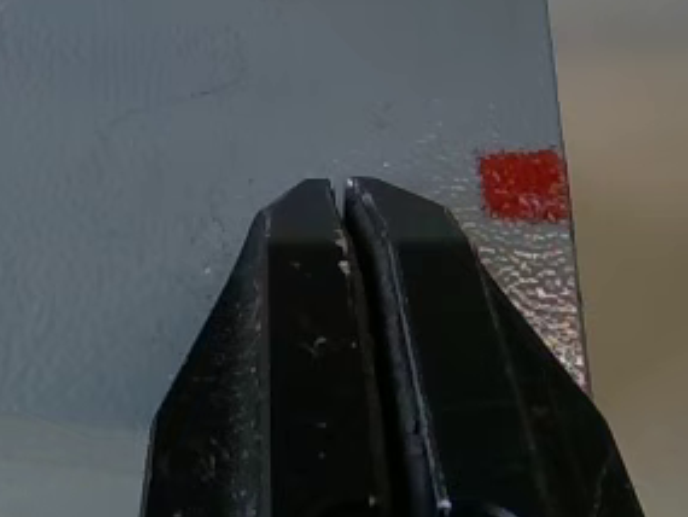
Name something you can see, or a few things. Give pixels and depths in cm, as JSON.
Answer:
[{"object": "lid", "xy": [203, 189], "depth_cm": 10.4}]

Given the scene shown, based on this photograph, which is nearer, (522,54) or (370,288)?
(370,288)

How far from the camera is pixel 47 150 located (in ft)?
0.34

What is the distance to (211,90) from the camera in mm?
112

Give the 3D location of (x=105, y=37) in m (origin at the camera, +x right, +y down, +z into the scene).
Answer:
(-0.029, -0.027, 0.112)

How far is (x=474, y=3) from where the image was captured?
12.5 cm

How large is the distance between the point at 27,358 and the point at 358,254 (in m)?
0.03

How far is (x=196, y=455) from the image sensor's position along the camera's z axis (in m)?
0.07

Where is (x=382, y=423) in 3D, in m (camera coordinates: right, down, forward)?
(0.003, 0.011, 0.070)

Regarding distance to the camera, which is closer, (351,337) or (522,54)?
(351,337)

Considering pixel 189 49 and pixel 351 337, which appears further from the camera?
pixel 189 49

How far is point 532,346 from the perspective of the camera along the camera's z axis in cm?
7.3

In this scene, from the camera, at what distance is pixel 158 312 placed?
0.10 meters

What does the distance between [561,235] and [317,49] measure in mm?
37

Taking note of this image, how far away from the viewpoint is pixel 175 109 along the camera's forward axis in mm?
109

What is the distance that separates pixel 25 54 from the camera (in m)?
0.11

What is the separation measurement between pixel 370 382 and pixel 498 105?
0.06m
